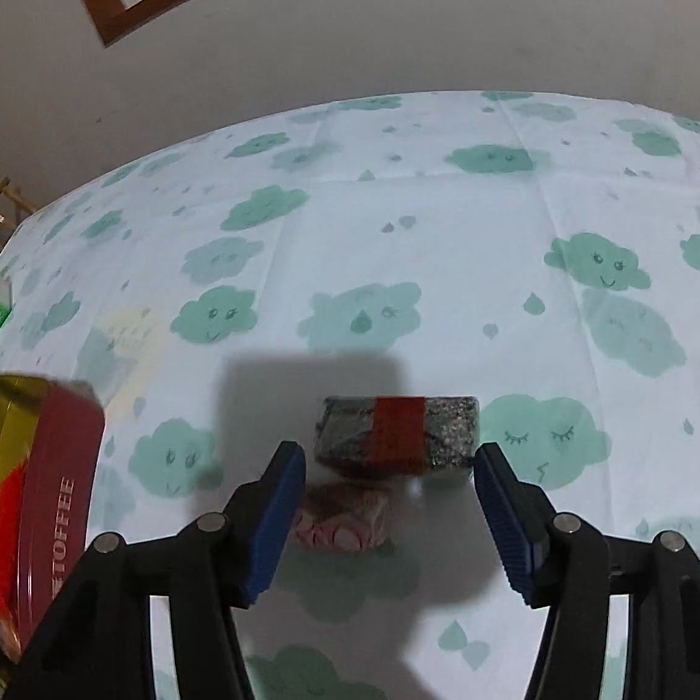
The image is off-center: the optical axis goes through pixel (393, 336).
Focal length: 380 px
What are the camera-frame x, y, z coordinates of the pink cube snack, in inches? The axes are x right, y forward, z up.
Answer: (-0.7, 4.8, -2.3)
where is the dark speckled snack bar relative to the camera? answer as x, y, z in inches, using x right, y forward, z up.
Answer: (0.0, 5.1, -1.2)
